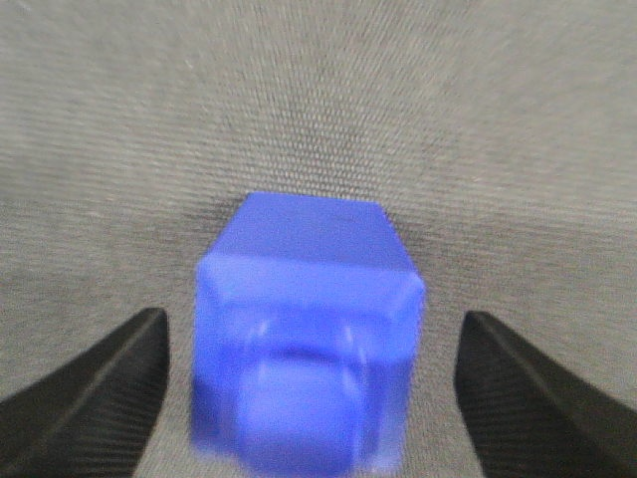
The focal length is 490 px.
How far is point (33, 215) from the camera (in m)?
0.165
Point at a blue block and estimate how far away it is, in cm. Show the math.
Position in the image: (311, 288)
Opposite edges: (194, 331), (418, 340)
Span in pixels = sqrt((418 - 194)^2 + (340 - 331)^2) = 224 px
Physical span ≈ 4.7 cm
Distance = focal length * physical span / span in pixels = 490 * 4.7 / 224 = 10.3 cm
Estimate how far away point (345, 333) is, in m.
0.096
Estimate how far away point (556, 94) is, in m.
0.159
